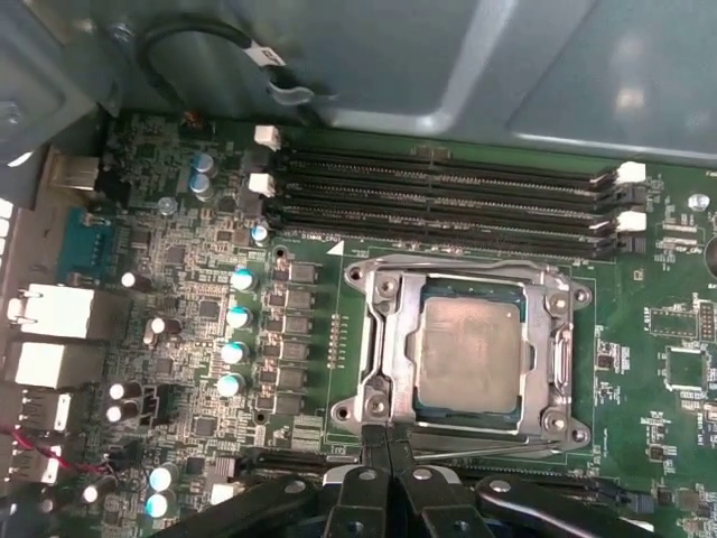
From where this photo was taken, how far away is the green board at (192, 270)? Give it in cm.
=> Depth: 18.2 centimetres.
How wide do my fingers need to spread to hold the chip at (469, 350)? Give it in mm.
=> 40 millimetres
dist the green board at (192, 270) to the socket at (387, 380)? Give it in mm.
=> The distance is about 91 millimetres.
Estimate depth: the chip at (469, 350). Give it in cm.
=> Its depth is about 17.3 centimetres.
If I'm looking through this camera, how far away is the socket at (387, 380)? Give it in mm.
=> Its depth is about 174 millimetres.
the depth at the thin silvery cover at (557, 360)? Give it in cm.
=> Depth: 17.5 centimetres.
